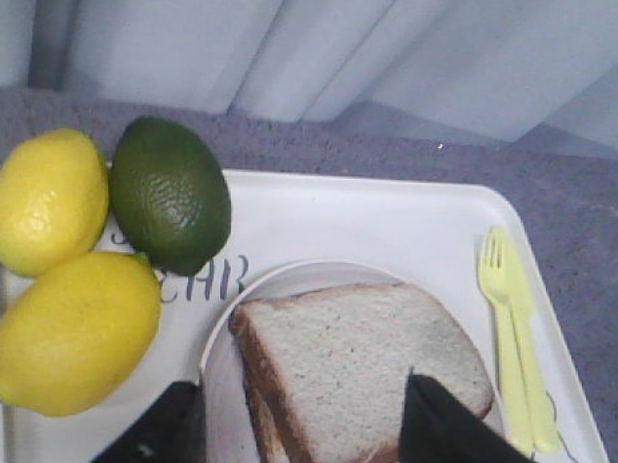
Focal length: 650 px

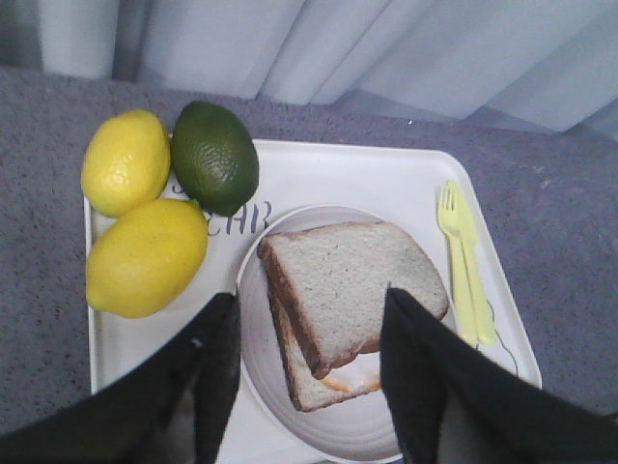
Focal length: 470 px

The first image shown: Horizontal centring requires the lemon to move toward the right.
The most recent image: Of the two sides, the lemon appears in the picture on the left.
